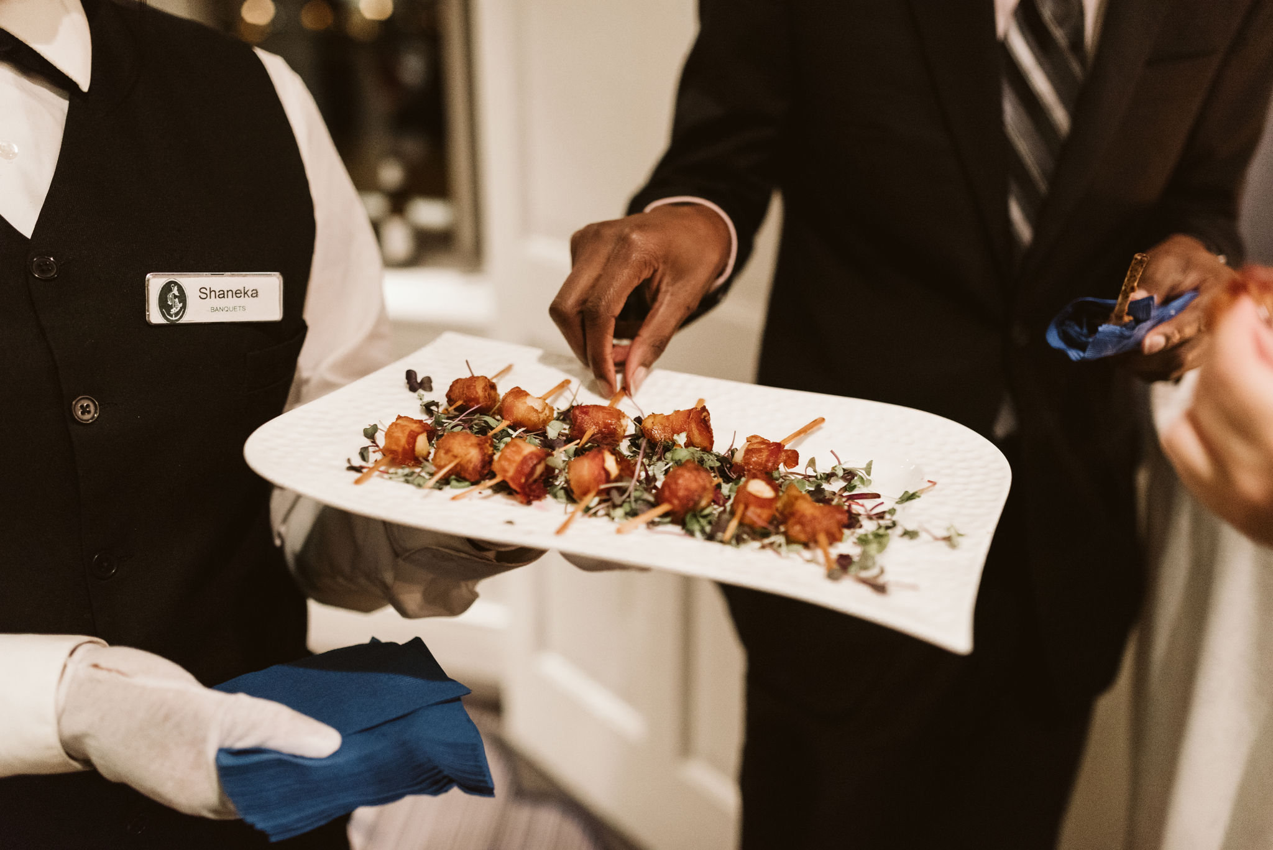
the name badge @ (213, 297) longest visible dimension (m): 0.08
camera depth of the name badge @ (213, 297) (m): 0.63
